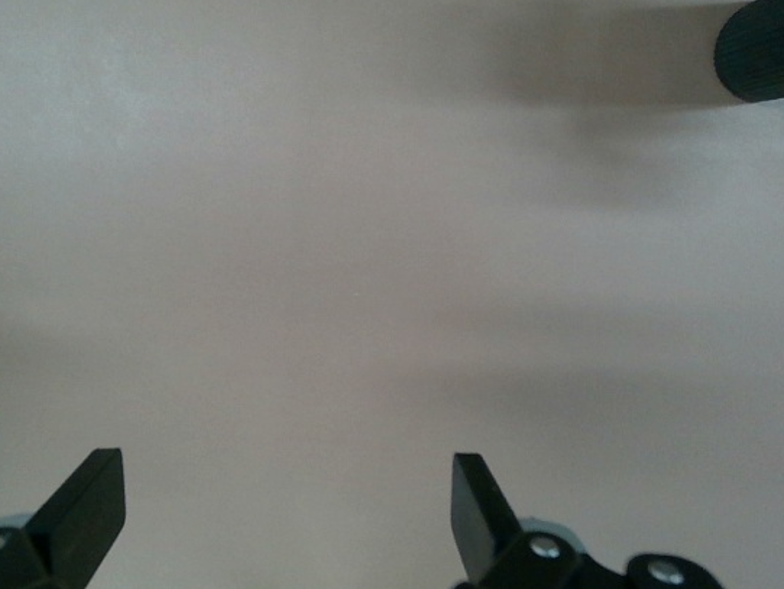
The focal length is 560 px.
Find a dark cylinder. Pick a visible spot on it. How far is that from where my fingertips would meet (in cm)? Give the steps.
Where the fingertips would meet: at (293, 466), depth ≈ 16.4 cm
Dark cylinder: at (752, 44), depth ≈ 48.6 cm
Ahead = object depth - fingertip depth = 48.6 - 16.4 = 32.2 cm
Right of the fingertips ≈ 38.1 cm
Down from the fingertips ≈ -25.1 cm
Total distance = √(ahead² + right² + down²) = √(32.2² + 38.1² + (-25.1)²) = 55.8 cm
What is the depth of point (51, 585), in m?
0.09
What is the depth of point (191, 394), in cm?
61.3
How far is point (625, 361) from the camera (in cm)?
59.5
